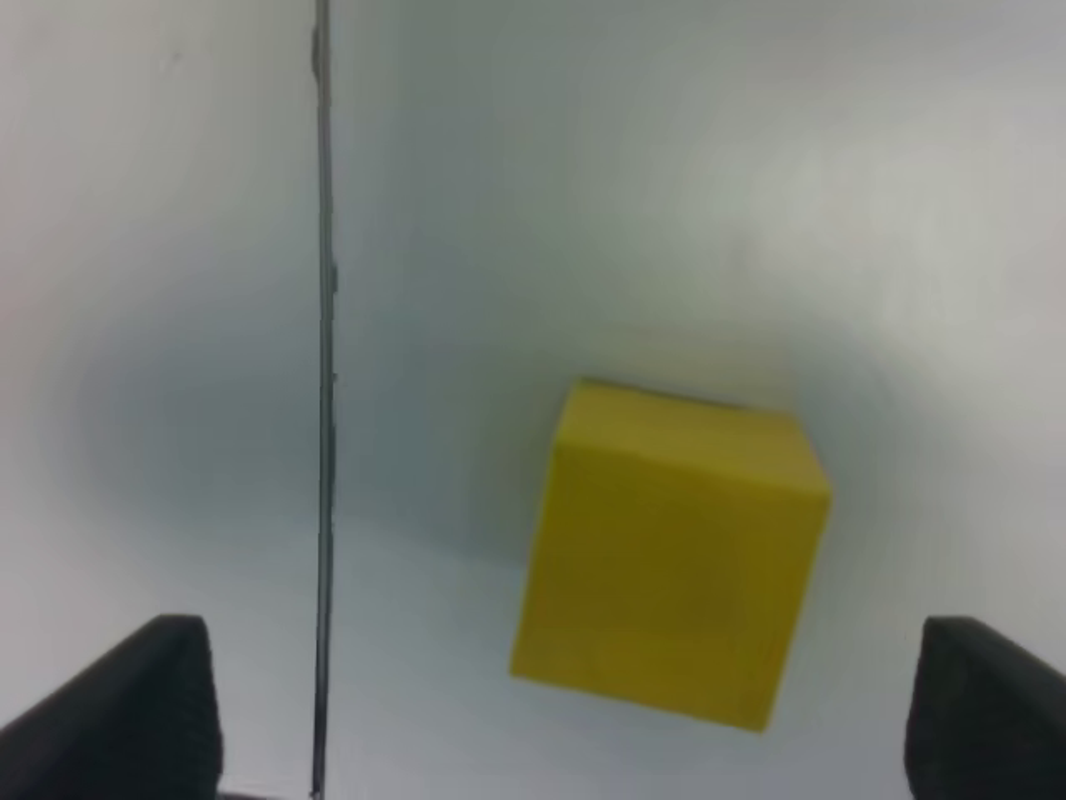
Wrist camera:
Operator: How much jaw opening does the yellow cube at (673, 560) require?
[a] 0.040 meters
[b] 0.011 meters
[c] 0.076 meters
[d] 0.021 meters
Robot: a
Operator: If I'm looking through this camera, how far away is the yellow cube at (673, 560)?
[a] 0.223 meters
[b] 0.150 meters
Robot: b
